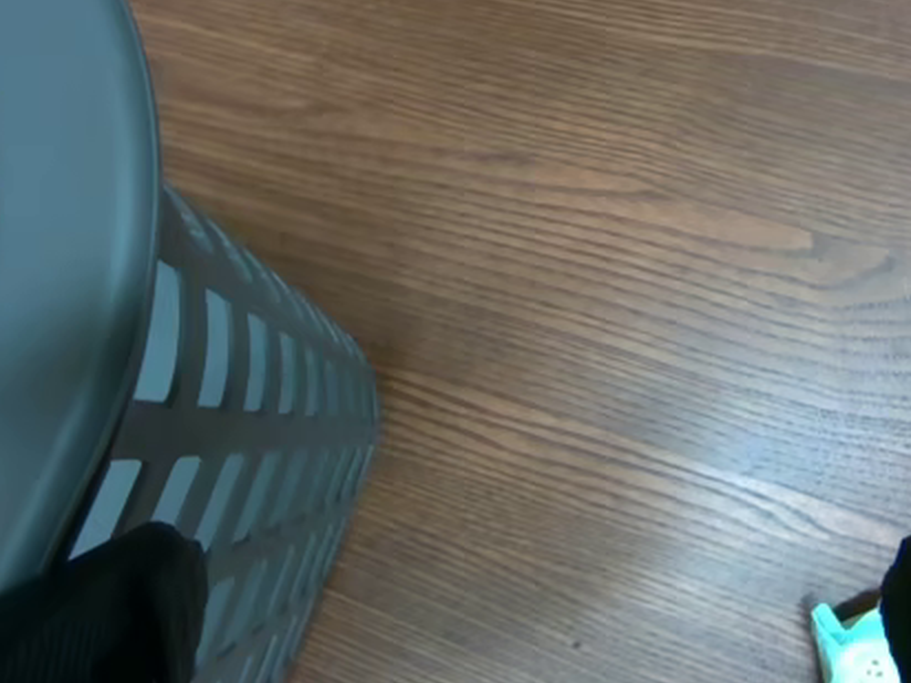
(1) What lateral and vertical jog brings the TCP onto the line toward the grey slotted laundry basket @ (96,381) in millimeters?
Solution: left by 50, up by 29
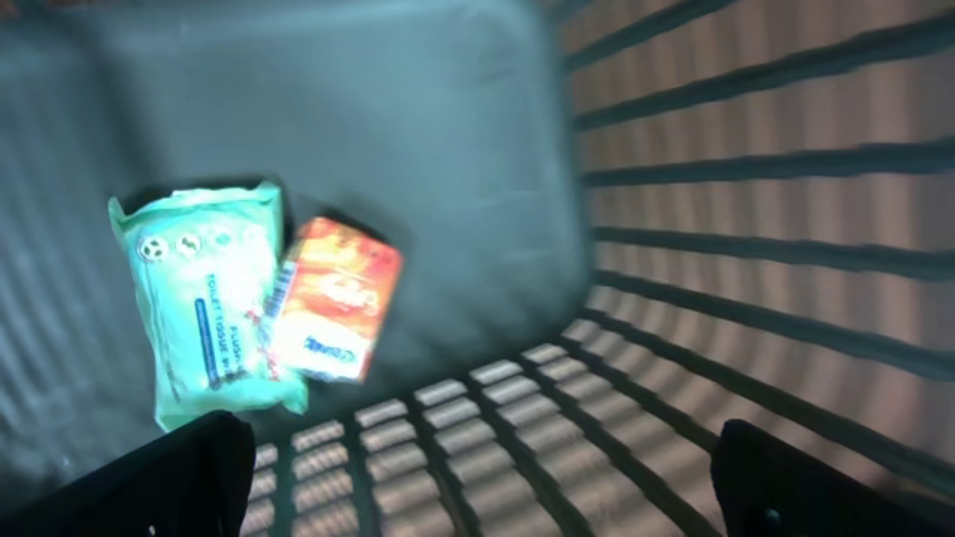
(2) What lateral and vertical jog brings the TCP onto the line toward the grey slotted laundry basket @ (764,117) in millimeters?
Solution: right by 114, up by 43
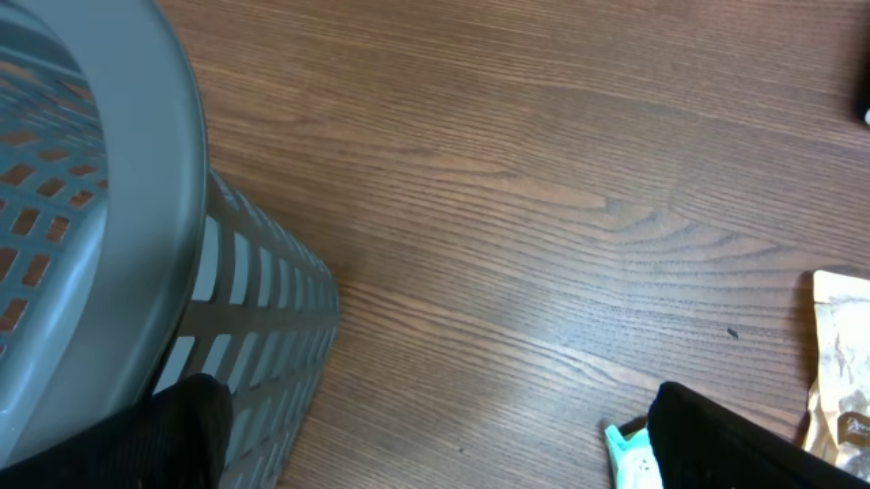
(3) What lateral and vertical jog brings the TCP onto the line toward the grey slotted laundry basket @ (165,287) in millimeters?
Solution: left by 50, up by 29
